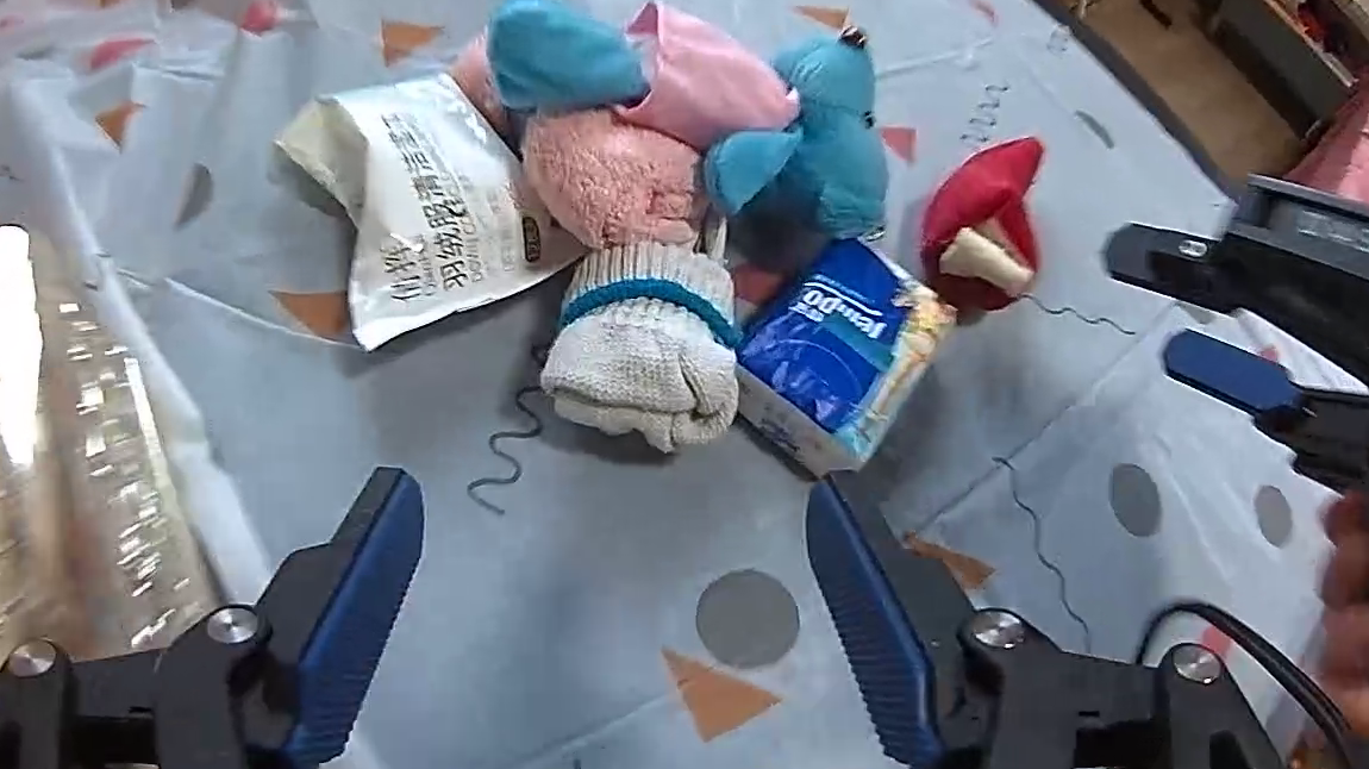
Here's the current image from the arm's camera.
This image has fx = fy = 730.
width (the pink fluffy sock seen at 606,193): 5.6cm.
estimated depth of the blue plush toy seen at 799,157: 23.9cm.
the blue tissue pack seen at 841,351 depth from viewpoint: 22.3cm.
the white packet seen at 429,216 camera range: 22.7cm.
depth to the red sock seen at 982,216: 25.4cm.
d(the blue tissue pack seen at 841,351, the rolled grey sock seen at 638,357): 7.0cm.
